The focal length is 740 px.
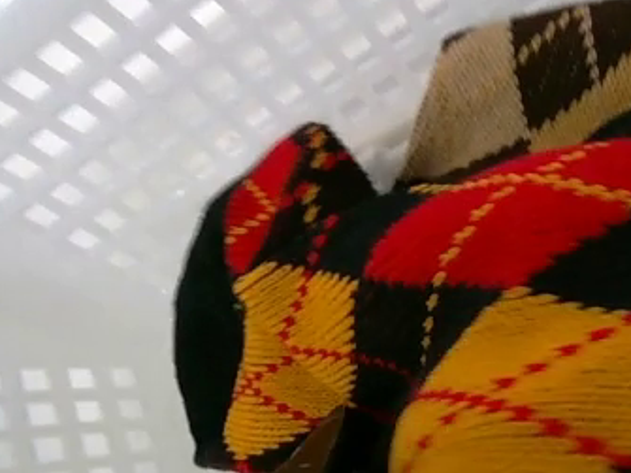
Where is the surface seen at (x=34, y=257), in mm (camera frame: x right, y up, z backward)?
(-75, -6, -211)

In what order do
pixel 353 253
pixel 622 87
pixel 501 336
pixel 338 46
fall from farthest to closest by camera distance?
pixel 338 46 > pixel 622 87 > pixel 353 253 > pixel 501 336

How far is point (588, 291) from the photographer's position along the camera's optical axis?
0.241 feet

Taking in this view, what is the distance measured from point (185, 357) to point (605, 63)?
0.352ft

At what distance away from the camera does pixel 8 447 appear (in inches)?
7.84

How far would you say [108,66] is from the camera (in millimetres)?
171

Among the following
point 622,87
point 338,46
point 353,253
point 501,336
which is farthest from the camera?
point 338,46

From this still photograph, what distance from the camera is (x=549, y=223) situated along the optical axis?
8.2cm

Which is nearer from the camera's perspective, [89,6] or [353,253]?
[353,253]

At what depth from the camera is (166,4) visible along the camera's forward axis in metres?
0.162

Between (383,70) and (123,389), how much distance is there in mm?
125

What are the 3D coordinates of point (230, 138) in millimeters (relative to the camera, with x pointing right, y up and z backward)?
(-21, 24, -193)

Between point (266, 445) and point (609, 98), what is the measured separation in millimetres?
97

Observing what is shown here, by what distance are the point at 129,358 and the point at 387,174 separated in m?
0.107

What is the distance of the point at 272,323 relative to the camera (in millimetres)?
131

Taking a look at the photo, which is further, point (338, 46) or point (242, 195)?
point (338, 46)

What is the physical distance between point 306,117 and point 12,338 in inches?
4.02

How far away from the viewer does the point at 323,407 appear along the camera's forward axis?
0.394ft

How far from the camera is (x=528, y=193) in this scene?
0.086 m

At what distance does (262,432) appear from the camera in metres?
0.130

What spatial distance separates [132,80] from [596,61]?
3.97 inches

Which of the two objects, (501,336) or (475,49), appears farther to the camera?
(475,49)

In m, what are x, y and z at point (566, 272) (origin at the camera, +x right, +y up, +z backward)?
(0.027, -0.004, -0.077)
